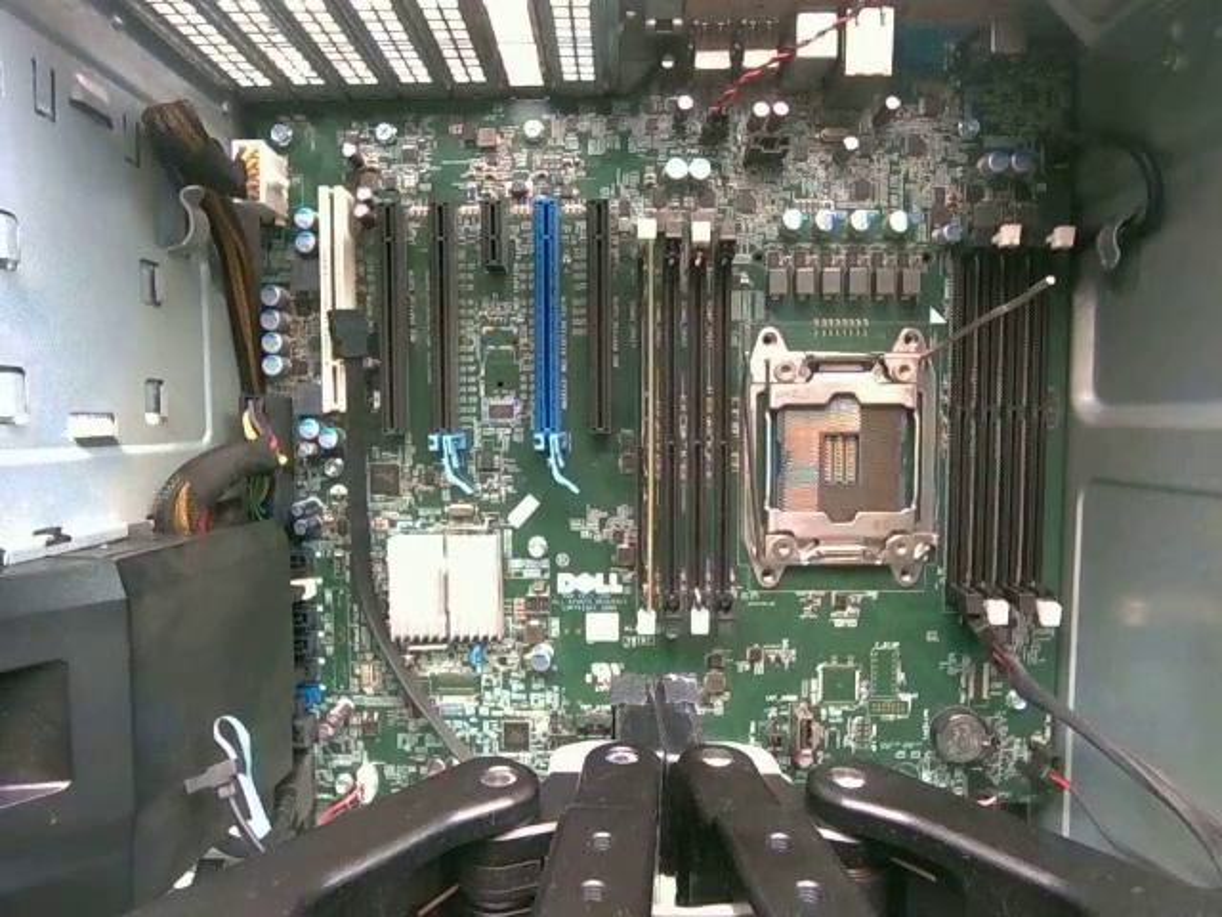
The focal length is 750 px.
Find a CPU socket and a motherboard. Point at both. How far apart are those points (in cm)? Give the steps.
CPU socket: at (837, 425), depth ≈ 30.1 cm
Motherboard: at (684, 447), depth ≈ 30.3 cm
Difference across the image ≈ 6.2 cm
Depth difference = 30.3 − 30.1 = 0.2 cm
Straight-line distance = √(difference across the image² + depth difference²) = √(6.2² + 0.2²) = 6.2 cm
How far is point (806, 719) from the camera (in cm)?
30.8
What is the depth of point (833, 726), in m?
0.311
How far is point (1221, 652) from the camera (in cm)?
23.1
